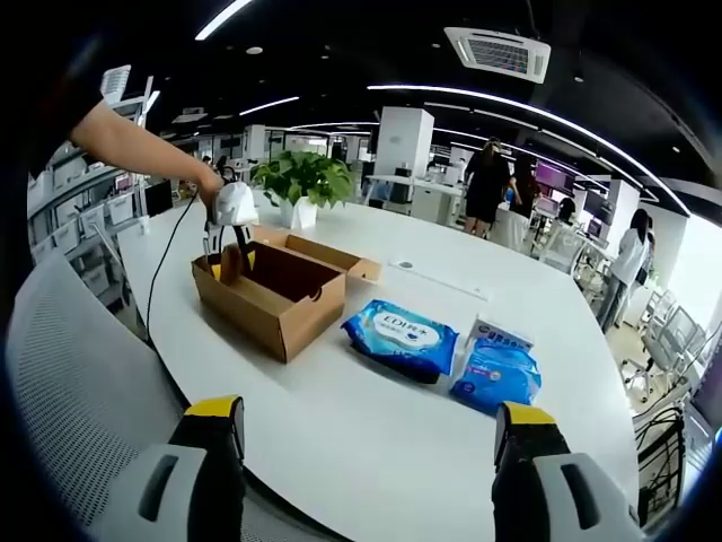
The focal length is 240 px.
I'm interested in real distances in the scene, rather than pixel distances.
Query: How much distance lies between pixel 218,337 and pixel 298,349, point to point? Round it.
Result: 6 inches
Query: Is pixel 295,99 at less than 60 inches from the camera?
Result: no
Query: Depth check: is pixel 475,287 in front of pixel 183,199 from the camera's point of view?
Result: yes
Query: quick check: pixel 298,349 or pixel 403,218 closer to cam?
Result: pixel 298,349
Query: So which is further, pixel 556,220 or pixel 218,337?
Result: pixel 556,220
